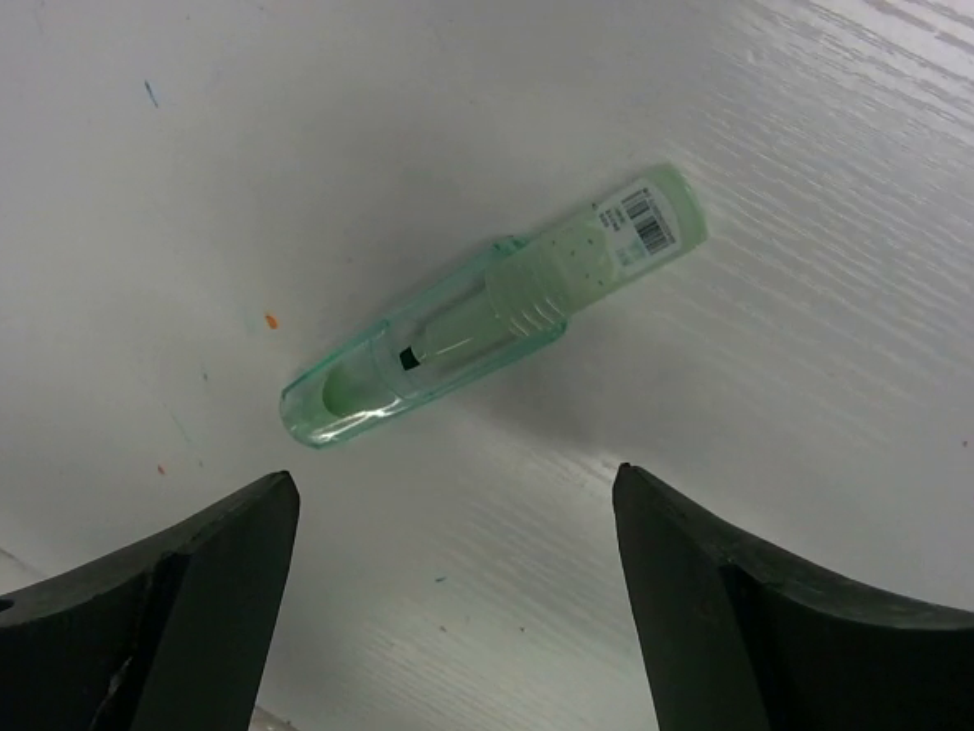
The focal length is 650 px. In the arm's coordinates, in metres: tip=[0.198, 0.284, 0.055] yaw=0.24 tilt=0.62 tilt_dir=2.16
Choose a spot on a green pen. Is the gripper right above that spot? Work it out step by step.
Green pen: pixel (509, 303)
Going straight down, the gripper lands at: (483, 441)
Gap right in the image ≈ 0.008 m
Gap up in the image ≈ 0.038 m
Image right, in the arm's axes = (cos(yaw), sin(yaw)) = (cos(0.24), sin(0.24)) = (0.971, 0.238)
Image up, in the arm's axes = (-sin(yaw), cos(yaw)) = (-0.238, 0.971)
Move = gap right · image right + gap up · image up = 0.008 · (0.971, 0.238) + 0.038 · (-0.238, 0.971) = (-0.001, 0.039) m
Target = tip + move = (0.198, 0.284) + (-0.001, 0.039) = (0.197, 0.323) m
Distance to move = √((-0.001)² + 0.039²) = 0.039 m
Lined up (within 0.02 m)? 0.039 ≥ 0.02, so no
